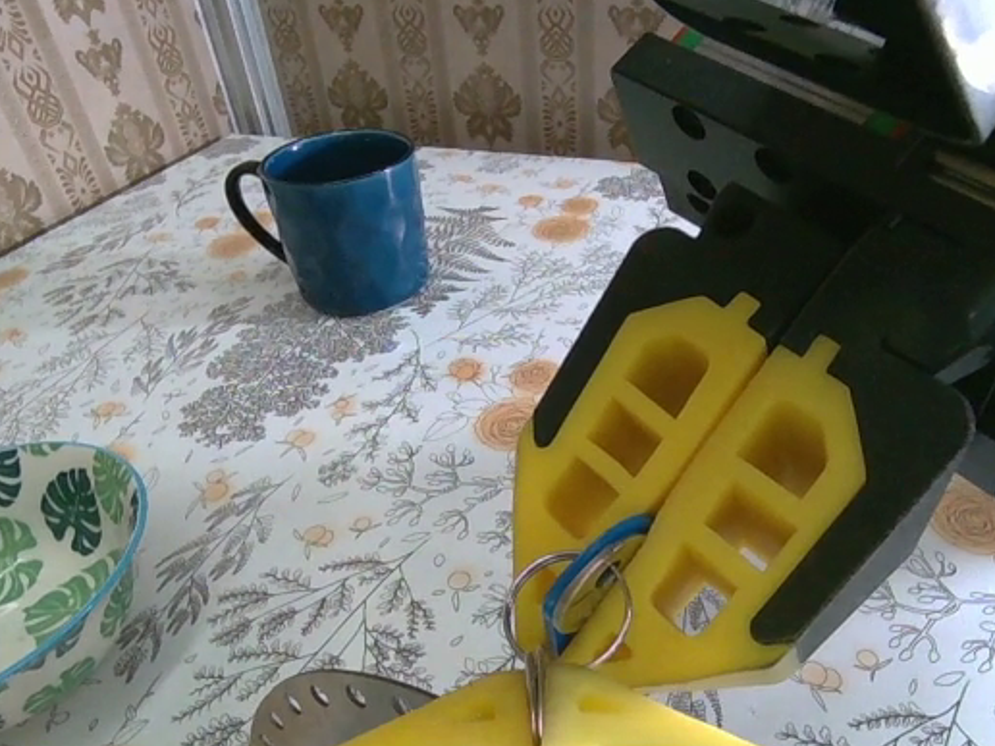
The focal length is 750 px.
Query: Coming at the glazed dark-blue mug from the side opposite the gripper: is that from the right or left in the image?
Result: Left
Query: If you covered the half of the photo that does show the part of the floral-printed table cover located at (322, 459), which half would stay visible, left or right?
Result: Right
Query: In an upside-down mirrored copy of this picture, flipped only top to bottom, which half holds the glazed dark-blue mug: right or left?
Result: Left
